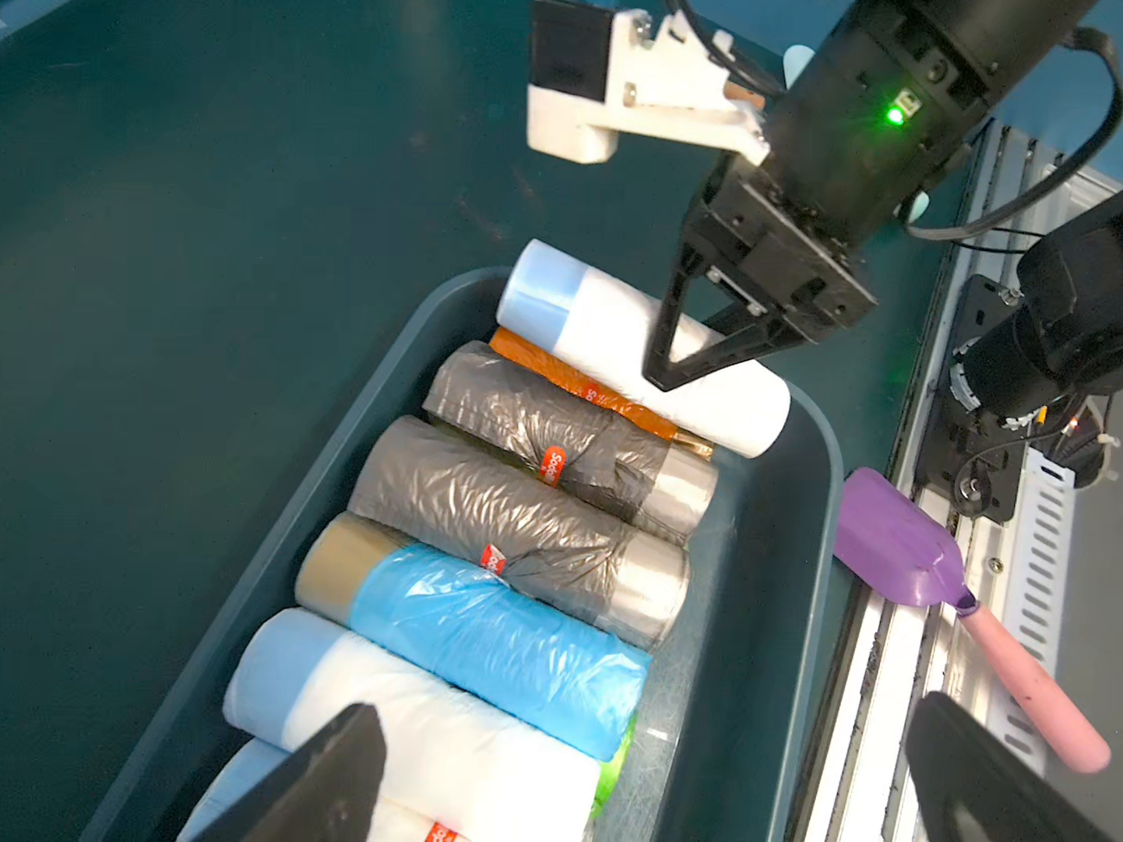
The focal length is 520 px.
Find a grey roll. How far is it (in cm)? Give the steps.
Position in the image: (627, 470)
Endpoints: (439, 370), (704, 512)
Size in the image = √((704 − 439)² + (512 − 370)²) = 301 px
Actual size ≈ 14.6 cm
Depth = focal length × actual size ÷ size in the image = 520 × 14.6 ÷ 301 = 25.2 cm
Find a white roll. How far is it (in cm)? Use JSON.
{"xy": [481, 772], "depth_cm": 20.3}
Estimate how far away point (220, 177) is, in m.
0.375
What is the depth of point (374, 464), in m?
0.228
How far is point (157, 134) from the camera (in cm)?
37.9
